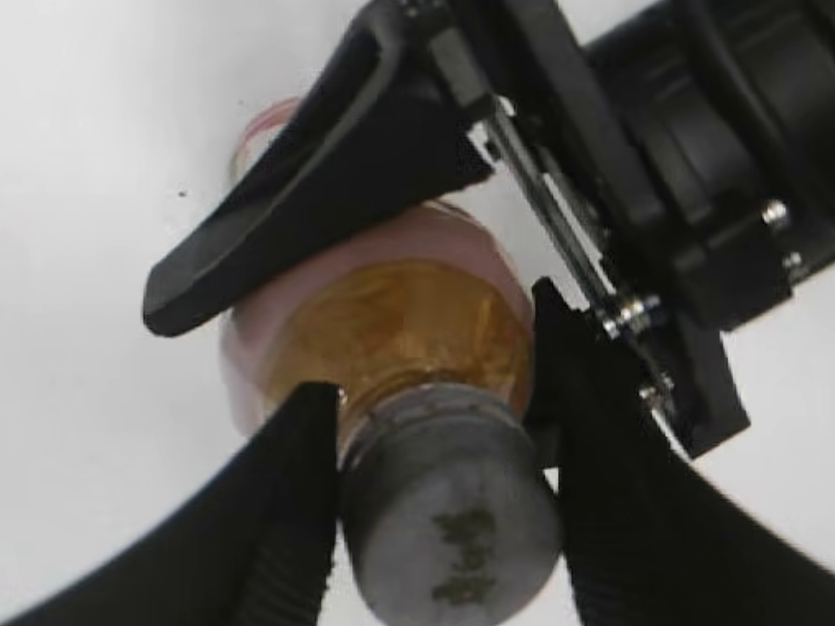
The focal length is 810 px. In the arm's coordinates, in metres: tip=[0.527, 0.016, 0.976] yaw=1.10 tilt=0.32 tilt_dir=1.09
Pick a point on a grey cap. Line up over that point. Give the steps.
Grey cap: pixel (452, 544)
Going straight down, the gripper lands at: (452, 444)
Gap right in the image ≈ -0.007 m
Gap up in the image ≈ 0.000 m
Image right, in the arm's axes = (cos(yaw), sin(yaw)) = (cos(1.10), sin(1.10)) = (0.454, 0.891)
Image up, in the arm's axes = (-sin(yaw), cos(yaw)) = (-0.891, 0.454)
Move = gap right × image right + gap up × image up = -0.007 × (0.454, 0.891) + 0.000 × (-0.891, 0.454) = (-0.003, -0.006) m
New position = tip + move = (0.527, 0.016) + (-0.003, -0.006) = (0.524, 0.010) m
Length of the move = √((-0.003)² + (-0.006)²) = 0.007 m
Lined up to begin with (within 0.02 m)? 0.007 < 0.02, so yes
